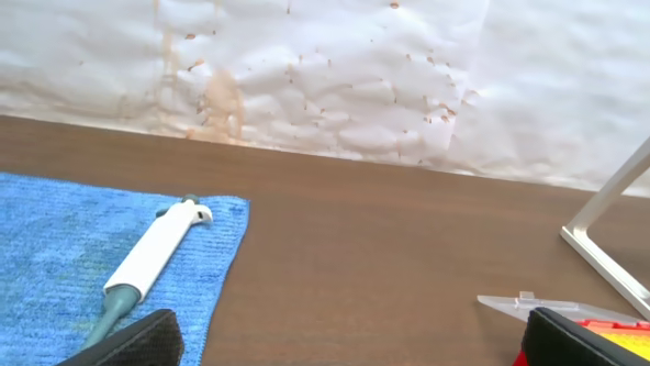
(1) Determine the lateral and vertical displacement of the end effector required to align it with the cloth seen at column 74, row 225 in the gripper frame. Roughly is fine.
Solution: left 29 cm, down 11 cm
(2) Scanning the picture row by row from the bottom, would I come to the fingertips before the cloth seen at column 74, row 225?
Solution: yes
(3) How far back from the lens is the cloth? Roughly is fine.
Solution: 36 cm
